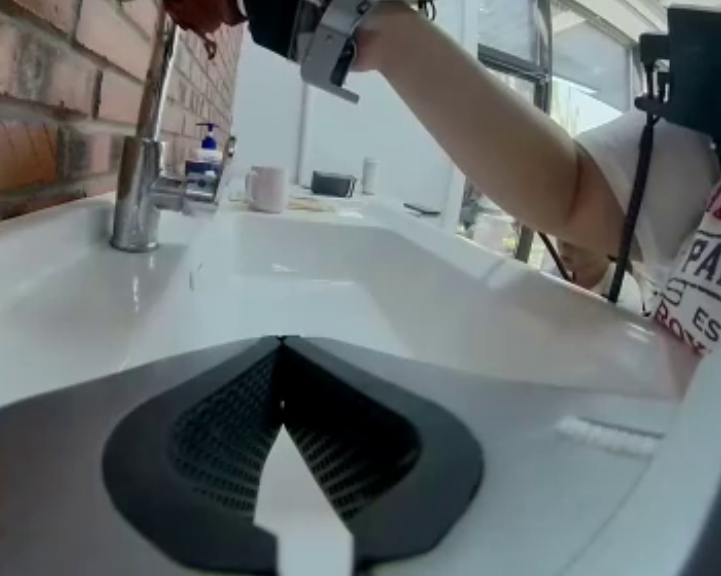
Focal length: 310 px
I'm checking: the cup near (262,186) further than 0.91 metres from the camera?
no
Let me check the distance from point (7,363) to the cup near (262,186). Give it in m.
0.519 metres
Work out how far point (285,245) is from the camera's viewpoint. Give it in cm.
54.7 centimetres
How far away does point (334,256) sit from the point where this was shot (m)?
0.585 metres
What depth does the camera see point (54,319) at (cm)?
12.6 centimetres
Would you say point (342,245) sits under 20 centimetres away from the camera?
no
